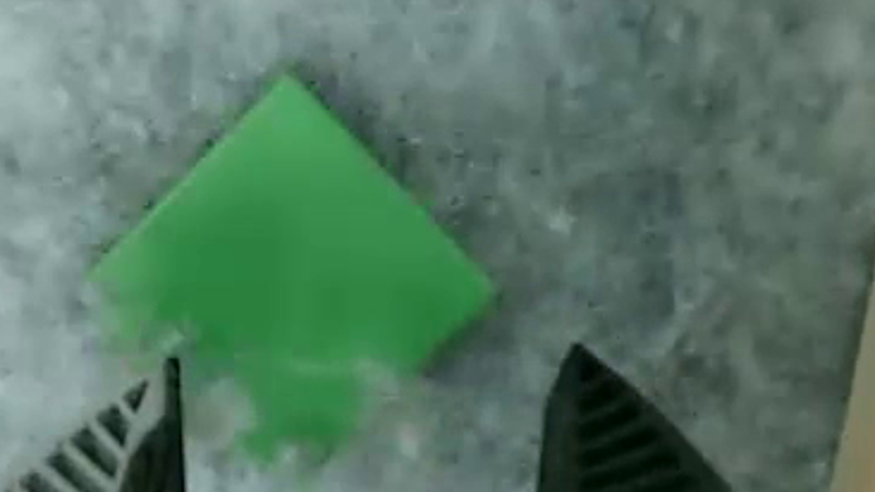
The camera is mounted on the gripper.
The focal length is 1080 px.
The width of the green square is 0.034 m.
Along the camera's viewing axis, the green square is 0.131 m out.
